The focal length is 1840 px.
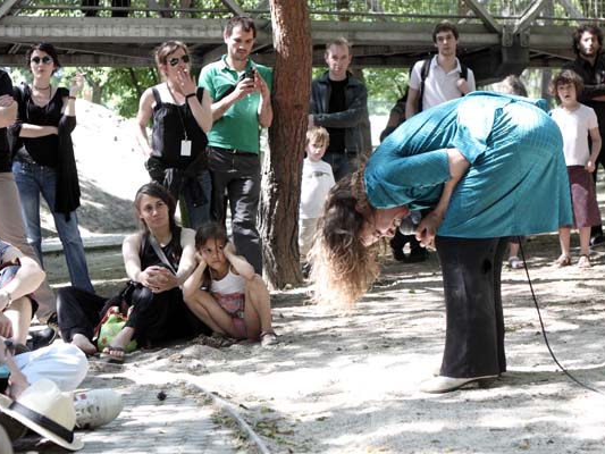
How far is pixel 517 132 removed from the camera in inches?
320

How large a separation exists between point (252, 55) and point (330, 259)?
1179 centimetres

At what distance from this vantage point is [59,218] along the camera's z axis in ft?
44.3

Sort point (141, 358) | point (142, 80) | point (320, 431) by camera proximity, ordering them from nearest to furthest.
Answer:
point (320, 431)
point (141, 358)
point (142, 80)

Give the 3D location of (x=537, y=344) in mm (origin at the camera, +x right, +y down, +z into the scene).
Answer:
(1302, 651, 10190)

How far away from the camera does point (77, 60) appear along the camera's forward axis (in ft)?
66.1

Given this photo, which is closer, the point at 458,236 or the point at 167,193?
the point at 458,236

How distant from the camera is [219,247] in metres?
11.2

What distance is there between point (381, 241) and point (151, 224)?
314cm

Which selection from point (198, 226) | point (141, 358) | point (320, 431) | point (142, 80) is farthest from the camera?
point (142, 80)

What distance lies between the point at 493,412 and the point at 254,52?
12408 mm

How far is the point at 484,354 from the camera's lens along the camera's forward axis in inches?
331

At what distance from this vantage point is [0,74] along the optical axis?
12380mm

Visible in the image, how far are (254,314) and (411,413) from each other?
11.0ft

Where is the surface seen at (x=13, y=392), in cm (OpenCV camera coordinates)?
(-117, 67, 739)

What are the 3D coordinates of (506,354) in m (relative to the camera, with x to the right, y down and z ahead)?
(1.09, 0.68, 9.77)

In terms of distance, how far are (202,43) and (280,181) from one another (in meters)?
4.45

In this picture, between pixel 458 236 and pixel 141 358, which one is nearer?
pixel 458 236

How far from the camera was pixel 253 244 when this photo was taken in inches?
526

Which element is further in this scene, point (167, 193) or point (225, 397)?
point (167, 193)

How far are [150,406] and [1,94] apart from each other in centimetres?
427

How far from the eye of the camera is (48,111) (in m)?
13.4

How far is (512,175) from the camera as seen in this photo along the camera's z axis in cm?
812
